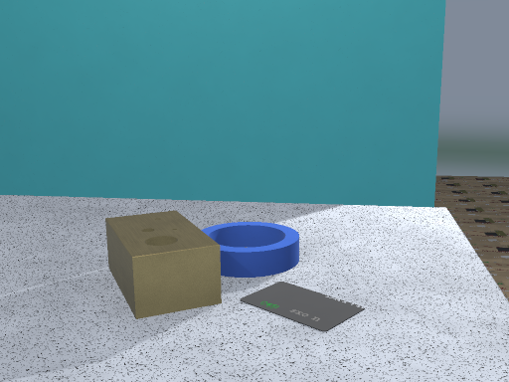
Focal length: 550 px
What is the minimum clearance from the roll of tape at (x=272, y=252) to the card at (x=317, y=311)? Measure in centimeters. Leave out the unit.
1.9
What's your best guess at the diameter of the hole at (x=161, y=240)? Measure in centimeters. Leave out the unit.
2.6
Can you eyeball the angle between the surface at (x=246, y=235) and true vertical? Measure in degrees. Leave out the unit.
0
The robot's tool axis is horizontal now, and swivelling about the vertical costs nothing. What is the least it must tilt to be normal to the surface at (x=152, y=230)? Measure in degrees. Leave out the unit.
87
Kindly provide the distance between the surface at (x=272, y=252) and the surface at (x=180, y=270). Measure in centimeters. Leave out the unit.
10.5
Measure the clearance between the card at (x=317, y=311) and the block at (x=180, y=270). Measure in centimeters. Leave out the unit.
1.6
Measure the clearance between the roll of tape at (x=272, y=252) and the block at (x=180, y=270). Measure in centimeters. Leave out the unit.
0.9
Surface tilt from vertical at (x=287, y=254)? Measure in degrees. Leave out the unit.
0
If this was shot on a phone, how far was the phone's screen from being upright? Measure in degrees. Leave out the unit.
12
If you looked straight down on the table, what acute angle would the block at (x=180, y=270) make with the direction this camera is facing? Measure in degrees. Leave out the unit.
23
